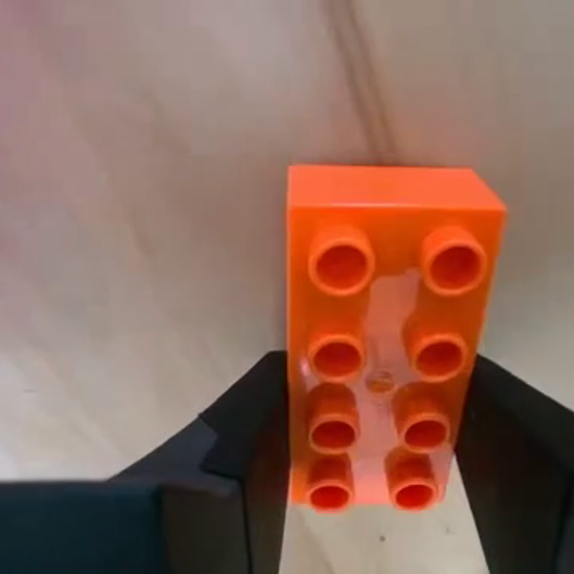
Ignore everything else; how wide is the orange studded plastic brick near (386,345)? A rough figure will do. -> roughly 32 mm
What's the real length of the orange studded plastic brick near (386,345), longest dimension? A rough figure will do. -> roughly 65 mm
